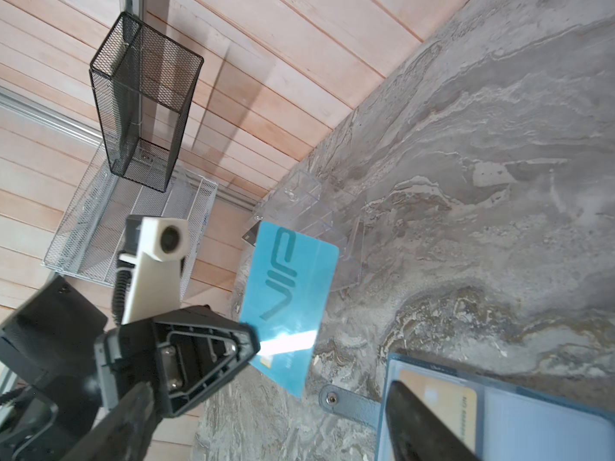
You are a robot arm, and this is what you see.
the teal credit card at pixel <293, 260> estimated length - 84 millimeters.
